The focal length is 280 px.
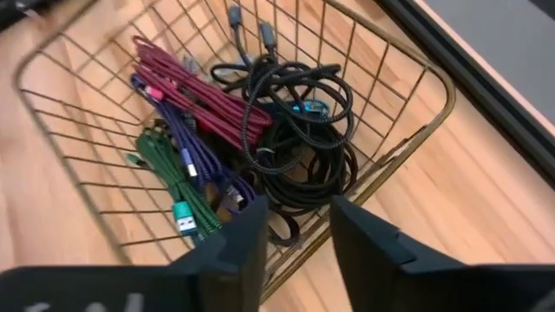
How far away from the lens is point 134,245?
12.05 inches

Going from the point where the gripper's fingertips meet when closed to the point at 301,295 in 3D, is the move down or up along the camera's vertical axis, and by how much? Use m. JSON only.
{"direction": "down", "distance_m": 0.110}

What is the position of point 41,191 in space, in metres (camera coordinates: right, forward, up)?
(-0.298, 0.356, -0.043)

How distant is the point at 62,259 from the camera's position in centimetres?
32.0

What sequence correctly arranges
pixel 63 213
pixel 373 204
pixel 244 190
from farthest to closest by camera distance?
1. pixel 63 213
2. pixel 373 204
3. pixel 244 190

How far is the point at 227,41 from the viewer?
0.364m

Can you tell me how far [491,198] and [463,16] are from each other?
0.789 ft

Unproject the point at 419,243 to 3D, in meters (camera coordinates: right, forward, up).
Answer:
(0.035, 0.068, -0.021)

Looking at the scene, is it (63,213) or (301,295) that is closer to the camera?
(301,295)

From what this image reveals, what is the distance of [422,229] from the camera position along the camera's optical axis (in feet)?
0.838

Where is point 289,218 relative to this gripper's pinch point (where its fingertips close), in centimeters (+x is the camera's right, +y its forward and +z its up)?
(0.2, 15.0, -3.8)

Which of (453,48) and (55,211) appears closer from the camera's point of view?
(453,48)

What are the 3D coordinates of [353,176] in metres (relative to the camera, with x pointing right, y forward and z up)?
(0.072, 0.258, -0.017)

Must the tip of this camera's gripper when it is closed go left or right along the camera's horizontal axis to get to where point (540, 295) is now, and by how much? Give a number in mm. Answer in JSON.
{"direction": "right", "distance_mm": 23}

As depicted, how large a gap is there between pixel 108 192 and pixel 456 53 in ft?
1.350

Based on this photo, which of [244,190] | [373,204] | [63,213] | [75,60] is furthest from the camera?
[75,60]

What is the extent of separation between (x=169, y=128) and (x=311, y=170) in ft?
0.472

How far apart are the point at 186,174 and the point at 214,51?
0.617ft

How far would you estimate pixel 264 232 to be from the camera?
0.273 feet

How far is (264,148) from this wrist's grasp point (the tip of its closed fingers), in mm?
131

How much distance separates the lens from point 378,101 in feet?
0.979

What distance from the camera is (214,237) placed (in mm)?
71

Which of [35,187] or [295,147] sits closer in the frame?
[295,147]

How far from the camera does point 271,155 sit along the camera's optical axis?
0.239 metres

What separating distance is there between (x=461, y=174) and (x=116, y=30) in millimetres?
481

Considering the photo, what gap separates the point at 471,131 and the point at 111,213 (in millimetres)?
386

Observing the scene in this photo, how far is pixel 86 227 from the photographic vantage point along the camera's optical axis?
1.070ft
